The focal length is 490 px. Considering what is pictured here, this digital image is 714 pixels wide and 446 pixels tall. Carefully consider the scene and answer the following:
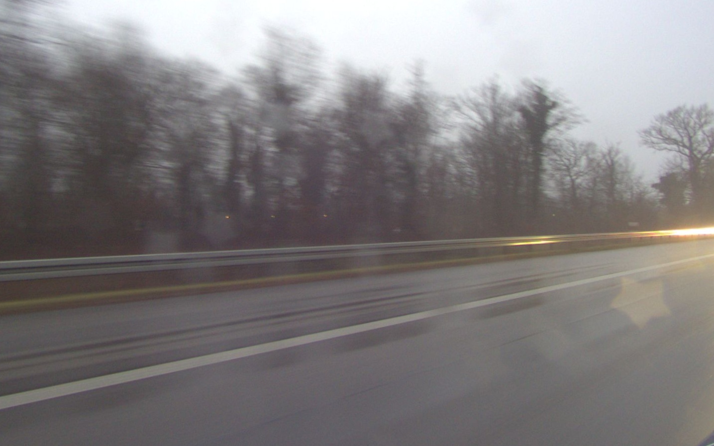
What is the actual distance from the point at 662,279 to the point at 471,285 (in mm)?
5006

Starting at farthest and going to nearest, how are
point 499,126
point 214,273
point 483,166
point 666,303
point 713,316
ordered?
1. point 499,126
2. point 483,166
3. point 214,273
4. point 666,303
5. point 713,316

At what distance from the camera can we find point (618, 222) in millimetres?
74852

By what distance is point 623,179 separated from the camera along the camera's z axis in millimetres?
72697

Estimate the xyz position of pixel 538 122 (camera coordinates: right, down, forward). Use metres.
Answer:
(21.38, -11.48, 61.07)

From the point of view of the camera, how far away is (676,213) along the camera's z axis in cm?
8145

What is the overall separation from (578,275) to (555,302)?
490 centimetres

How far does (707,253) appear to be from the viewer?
21.6m

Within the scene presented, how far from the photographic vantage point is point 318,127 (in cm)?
3079

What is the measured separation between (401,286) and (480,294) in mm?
1676

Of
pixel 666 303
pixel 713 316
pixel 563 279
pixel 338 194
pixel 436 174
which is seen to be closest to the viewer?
pixel 713 316

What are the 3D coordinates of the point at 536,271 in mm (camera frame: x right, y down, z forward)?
(4813, 1262, 14011)

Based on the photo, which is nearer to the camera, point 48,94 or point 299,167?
point 48,94

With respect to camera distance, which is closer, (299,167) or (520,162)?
(299,167)

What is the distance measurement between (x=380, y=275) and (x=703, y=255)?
15.4 meters

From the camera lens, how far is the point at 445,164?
46022mm

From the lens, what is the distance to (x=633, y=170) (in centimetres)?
7143

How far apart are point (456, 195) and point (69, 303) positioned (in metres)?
49.4

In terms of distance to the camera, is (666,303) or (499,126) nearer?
(666,303)

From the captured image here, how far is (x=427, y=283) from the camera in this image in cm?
1113

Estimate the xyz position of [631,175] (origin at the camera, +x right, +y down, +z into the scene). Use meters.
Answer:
(37.45, -6.30, 72.22)

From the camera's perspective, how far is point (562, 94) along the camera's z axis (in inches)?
2380

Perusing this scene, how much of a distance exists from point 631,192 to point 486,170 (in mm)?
32145
